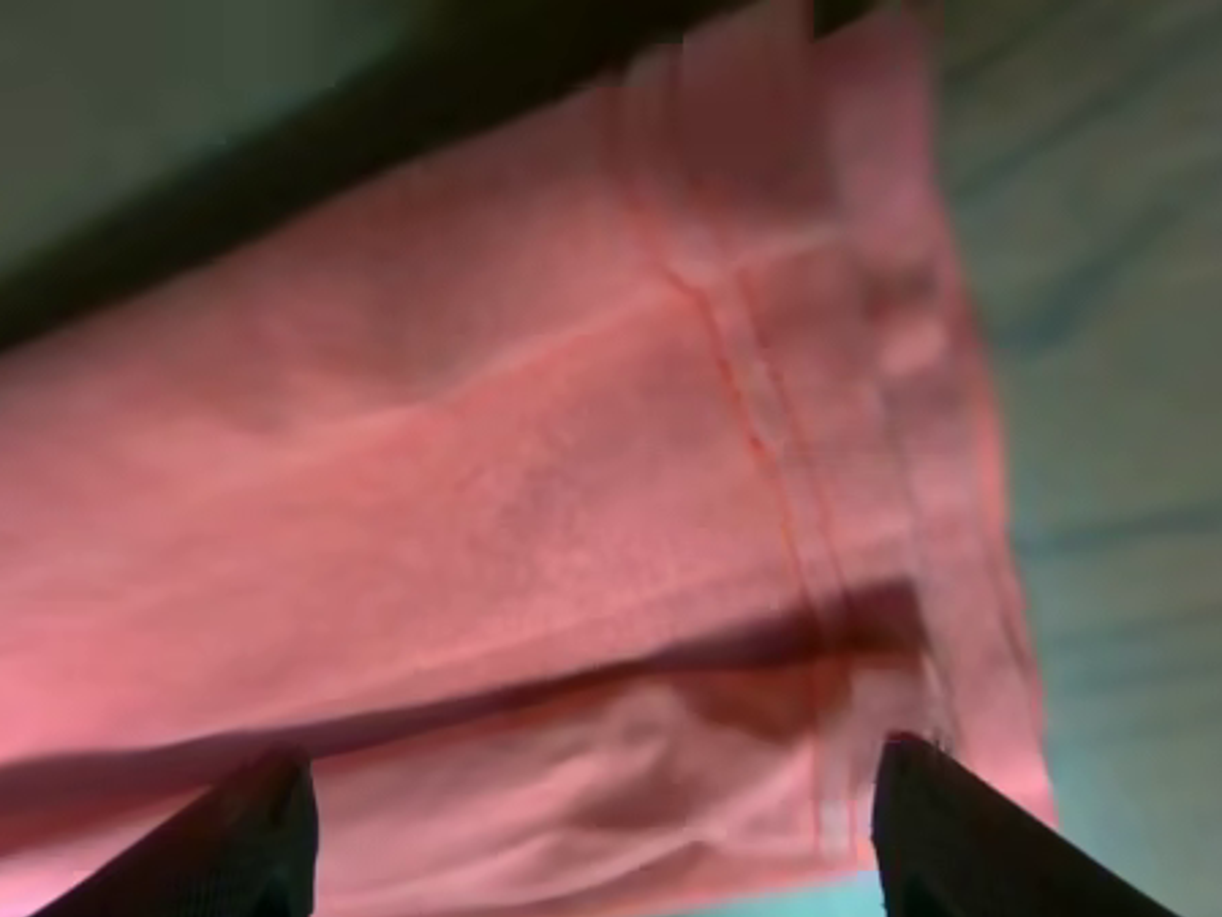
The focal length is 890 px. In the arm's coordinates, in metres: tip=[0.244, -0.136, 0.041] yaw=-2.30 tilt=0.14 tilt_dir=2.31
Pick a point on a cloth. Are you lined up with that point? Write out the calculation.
Cloth: at (491, 502)
Going straight down, the gripper lands at: (594, 537)
Offset right in the image ~ -0.015 m
Offset up in the image ~ 0.007 m
Image right, in the arm's axes = (cos(yaw), sin(yaw)) = (cos(-2.30), sin(-2.30)) = (-0.666, -0.746)
Image up, in the arm's axes = (-sin(yaw), cos(yaw)) = (0.746, -0.666)
Move = offset right * image right + offset up * image up = -0.015 * (-0.666, -0.746) + 0.007 * (0.746, -0.666) = (0.015, 0.007) m
Goal = tip + move = (0.244, -0.136) + (0.015, 0.007) = (0.259, -0.129) m
Distance to move = sqrt(0.015**2 + 0.007**2) = 0.017 m
Lined up (within 0.02 m)? 0.017 < 0.02, so yes
